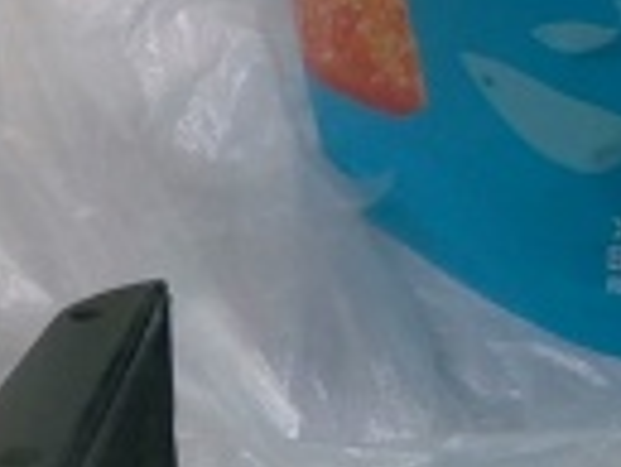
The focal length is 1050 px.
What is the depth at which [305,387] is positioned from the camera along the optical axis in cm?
18.0

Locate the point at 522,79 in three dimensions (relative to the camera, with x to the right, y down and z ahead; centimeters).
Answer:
(2.9, -2.1, 14.2)

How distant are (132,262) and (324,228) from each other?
38mm

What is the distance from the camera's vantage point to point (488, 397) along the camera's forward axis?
173 millimetres

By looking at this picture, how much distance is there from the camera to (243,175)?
0.688 feet

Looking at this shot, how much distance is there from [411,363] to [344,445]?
0.060 feet

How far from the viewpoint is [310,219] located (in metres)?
0.198

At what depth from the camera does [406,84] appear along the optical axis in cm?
16.4

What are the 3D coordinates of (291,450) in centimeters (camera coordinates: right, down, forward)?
(-0.3, 3.6, 17.4)

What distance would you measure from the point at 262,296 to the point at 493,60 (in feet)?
0.222

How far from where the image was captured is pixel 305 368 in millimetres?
182

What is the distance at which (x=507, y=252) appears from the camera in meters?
0.168

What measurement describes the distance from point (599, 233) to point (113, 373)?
0.089 metres

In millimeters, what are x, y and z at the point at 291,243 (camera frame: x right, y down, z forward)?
(-3, 2, 196)

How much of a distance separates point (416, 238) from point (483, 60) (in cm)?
4.8

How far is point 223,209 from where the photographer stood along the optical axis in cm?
20.7

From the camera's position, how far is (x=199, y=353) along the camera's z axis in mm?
188
